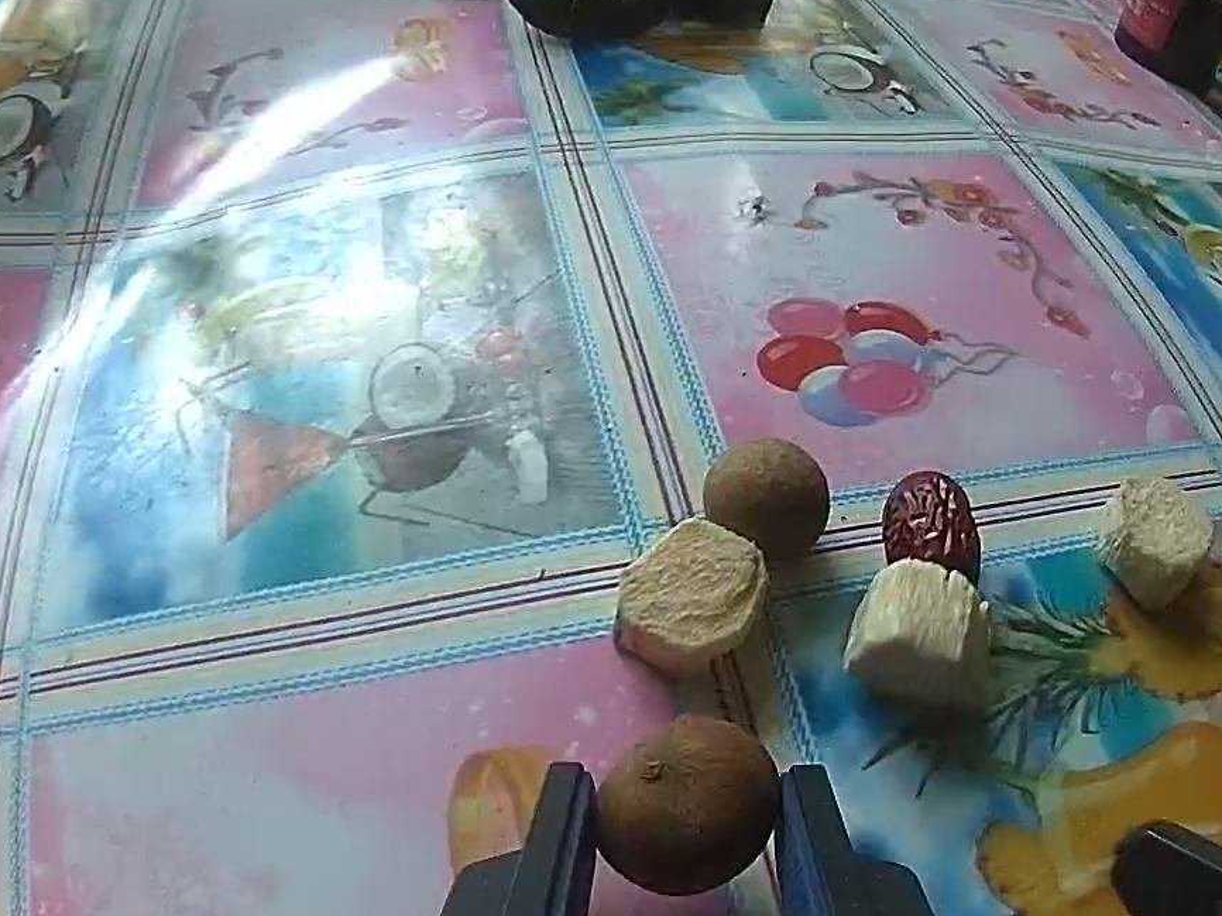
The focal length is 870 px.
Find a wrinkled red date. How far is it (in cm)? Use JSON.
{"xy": [932, 524], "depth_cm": 15.3}
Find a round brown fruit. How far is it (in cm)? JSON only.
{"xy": [687, 806], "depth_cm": 11.2}
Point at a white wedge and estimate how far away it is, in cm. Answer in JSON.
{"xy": [916, 634], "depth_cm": 13.6}
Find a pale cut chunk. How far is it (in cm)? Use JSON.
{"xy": [694, 596], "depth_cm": 14.4}
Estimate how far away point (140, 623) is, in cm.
14.9
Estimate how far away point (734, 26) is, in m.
0.29
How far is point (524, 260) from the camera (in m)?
0.20
